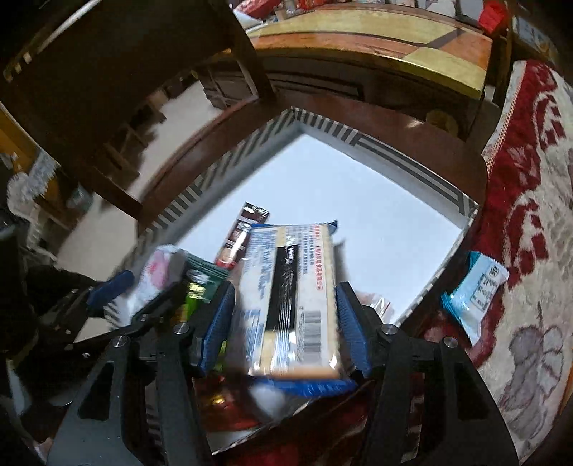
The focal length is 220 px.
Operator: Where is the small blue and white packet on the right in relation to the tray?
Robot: It is lying on the patterned red and cream fabric, next to the tray.
Operator: Estimate depth: the blue-edged cracker pack near (x=290, y=301).
Robot: 11.2 centimeters.
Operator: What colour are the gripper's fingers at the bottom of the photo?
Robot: Black
Operator: dist the surface at (x=127, y=100) to the blue-edged cracker pack near (x=290, y=301)?
Robot: 34.2 centimeters.
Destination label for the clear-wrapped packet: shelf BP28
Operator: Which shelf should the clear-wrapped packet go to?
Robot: Shelf BP28
Operator: Is the surface at (x=127, y=100) in front of the surface at (x=167, y=372), as seen from the camera?
Robot: No.
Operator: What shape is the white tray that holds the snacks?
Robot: Rectangular
